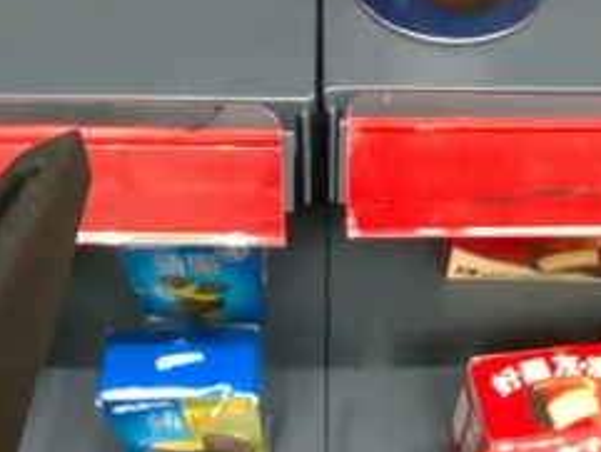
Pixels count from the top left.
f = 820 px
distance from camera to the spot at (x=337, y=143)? The camera depth at the spot at (x=337, y=143) is 0.246 m.
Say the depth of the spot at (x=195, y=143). Judging by eye, the spot at (x=195, y=143) is 0.248 m from the camera.
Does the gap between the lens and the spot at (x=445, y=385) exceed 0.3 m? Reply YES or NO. YES
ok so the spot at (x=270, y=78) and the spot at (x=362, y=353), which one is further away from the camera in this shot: From the camera's viewpoint, the farther of the spot at (x=270, y=78) and the spot at (x=362, y=353) is the spot at (x=362, y=353).
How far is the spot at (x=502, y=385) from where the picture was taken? The distance between the lens and the spot at (x=502, y=385) is 0.500 m.
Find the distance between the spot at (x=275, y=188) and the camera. The spot at (x=275, y=188) is at a depth of 0.253 m.
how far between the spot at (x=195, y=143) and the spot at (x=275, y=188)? A straight line from the spot at (x=195, y=143) to the spot at (x=275, y=188) would be 0.028 m long.
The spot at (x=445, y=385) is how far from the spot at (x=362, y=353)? The vector from the spot at (x=362, y=353) to the spot at (x=445, y=385) has a length of 0.068 m.
